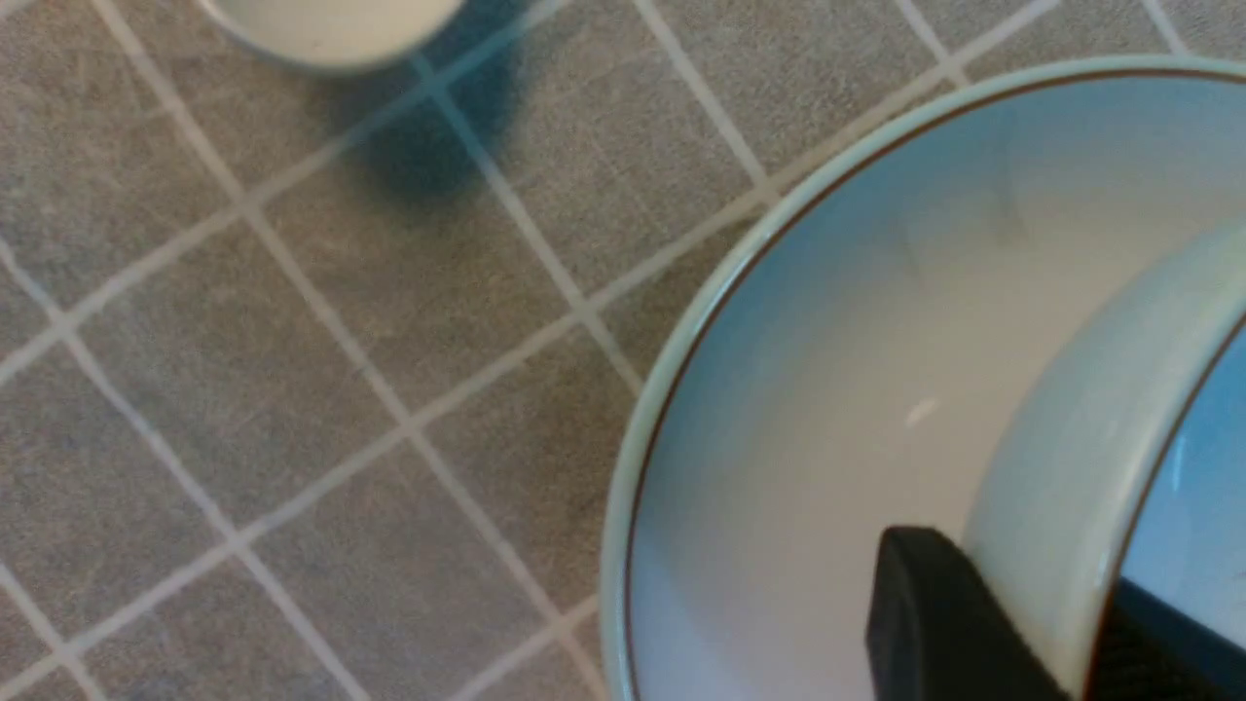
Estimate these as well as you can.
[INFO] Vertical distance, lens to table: 6.3 inches
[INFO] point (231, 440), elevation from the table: 0.0 inches
